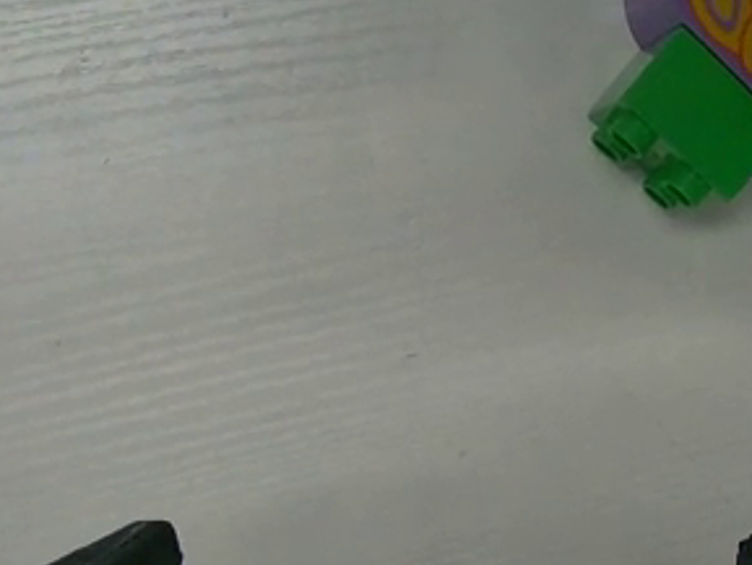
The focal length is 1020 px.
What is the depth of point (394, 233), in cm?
23.1
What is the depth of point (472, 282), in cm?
23.6
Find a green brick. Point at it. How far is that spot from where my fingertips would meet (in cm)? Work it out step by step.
Where the fingertips would meet: pixel (449, 548), depth ≈ 14.9 cm
Green brick: pixel (680, 118), depth ≈ 20.5 cm
Ahead = object depth − fingertip depth = 20.5 − 14.9 = 5.6 cm
Right of the fingertips ≈ 4.5 cm
Down from the fingertips ≈ -8.0 cm
Total distance = √(ahead² + right² + down²) = √(5.6² + 4.5² + (-8.0)²) = 10.8 cm
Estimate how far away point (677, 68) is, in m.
0.203
